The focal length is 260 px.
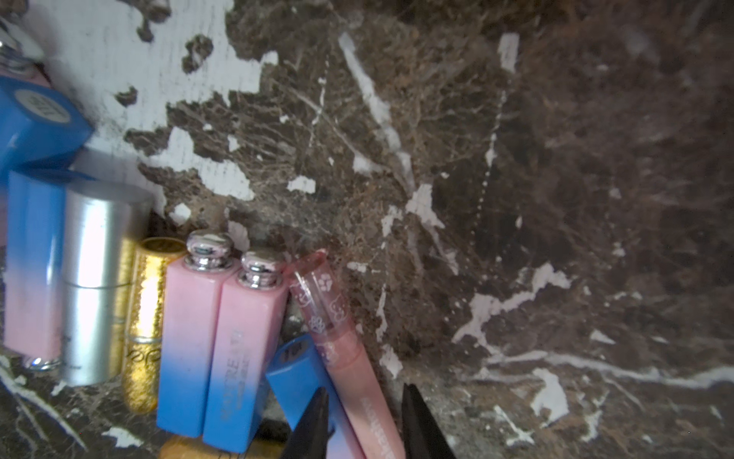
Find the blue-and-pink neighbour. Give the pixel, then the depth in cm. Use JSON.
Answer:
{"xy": [293, 373], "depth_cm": 9.8}

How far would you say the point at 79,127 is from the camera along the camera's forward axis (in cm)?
9.9

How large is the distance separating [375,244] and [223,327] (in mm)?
64

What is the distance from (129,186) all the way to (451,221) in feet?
0.43

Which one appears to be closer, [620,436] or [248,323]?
[248,323]

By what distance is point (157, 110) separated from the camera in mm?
101

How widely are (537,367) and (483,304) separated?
0.120 feet

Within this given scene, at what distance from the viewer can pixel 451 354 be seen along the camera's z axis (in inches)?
4.44

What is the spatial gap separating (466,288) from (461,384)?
1.68 inches

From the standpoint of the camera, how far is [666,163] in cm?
9.2

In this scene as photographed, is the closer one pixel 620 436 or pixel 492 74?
pixel 492 74

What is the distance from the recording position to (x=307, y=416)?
0.07 meters

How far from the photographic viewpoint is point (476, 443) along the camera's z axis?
121mm

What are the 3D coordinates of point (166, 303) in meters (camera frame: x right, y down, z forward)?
(-0.073, 0.025, 0.095)

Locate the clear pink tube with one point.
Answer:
(329,318)

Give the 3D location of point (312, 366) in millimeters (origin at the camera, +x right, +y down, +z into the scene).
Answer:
(-20, 49, 99)

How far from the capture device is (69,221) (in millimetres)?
90

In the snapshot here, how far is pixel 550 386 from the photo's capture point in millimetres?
113
